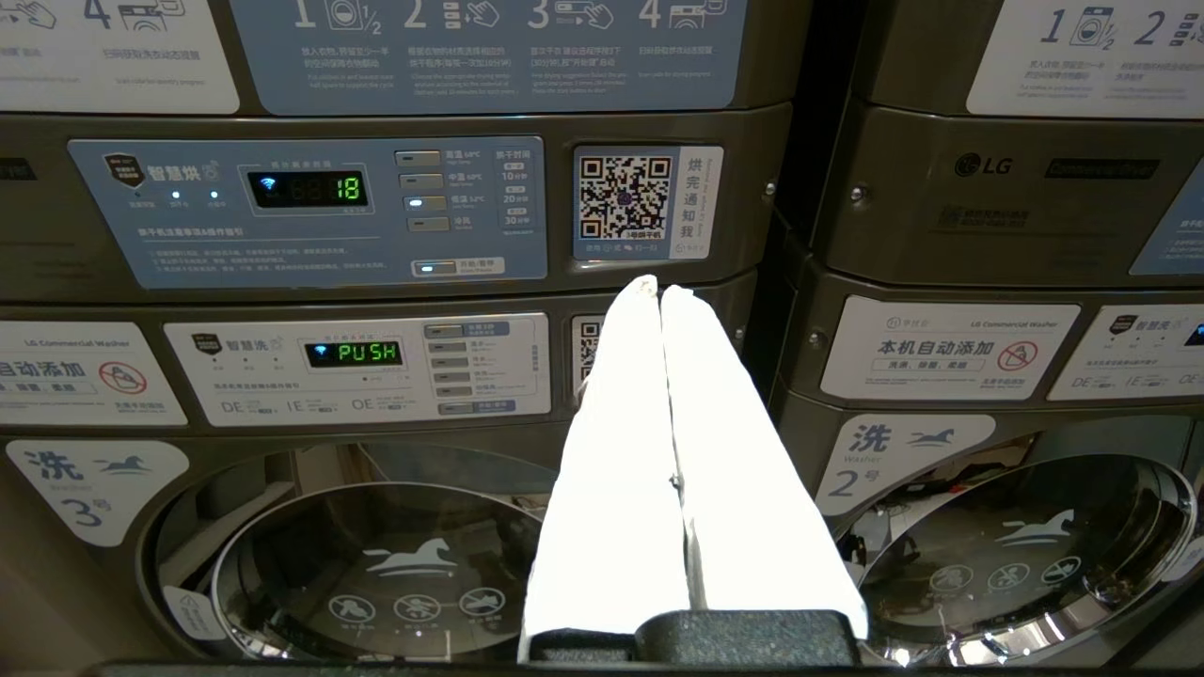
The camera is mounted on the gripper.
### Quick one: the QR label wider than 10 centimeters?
no

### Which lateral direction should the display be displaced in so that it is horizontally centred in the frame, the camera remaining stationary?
right

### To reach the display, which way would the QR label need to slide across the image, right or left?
left

